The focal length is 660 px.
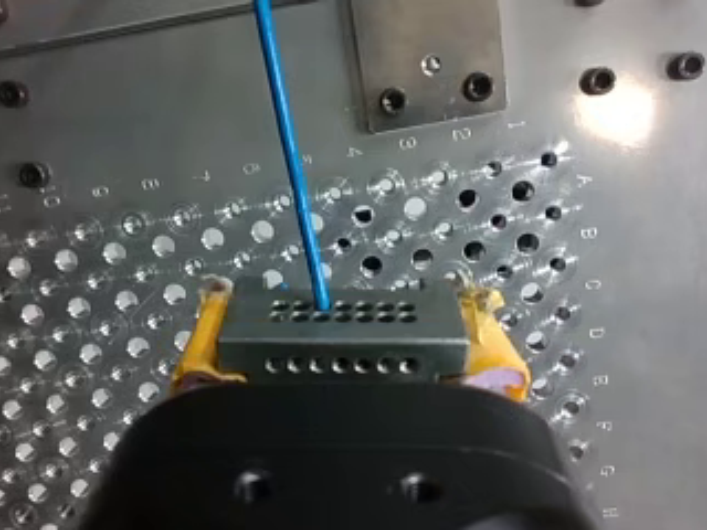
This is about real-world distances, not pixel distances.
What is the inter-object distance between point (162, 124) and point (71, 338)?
0.317 feet

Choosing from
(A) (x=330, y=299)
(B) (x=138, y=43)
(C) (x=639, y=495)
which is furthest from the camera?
(C) (x=639, y=495)

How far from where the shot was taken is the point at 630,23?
254 millimetres

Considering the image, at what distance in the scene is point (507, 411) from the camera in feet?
0.278

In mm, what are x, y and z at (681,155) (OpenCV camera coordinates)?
(128, -42, 263)

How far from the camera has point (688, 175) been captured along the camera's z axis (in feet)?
0.867

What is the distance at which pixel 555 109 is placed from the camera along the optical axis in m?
0.262

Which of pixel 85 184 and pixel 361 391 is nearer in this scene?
pixel 361 391

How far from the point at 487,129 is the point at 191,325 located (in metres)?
0.142

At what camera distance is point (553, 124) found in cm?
26.3

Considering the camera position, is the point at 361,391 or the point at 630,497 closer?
the point at 361,391

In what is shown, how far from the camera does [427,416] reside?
0.082 meters

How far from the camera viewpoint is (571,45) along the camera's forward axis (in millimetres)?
257

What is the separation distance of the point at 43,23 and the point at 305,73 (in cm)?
10.2

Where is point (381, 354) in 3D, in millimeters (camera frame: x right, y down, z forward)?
(5, 15, 113)

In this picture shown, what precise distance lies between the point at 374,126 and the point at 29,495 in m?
0.218

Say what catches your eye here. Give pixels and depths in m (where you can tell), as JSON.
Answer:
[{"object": "grey connector block", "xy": [339, 350], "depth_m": 0.112}, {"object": "thin blue cable", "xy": [288, 142]}]

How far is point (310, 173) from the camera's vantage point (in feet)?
0.851
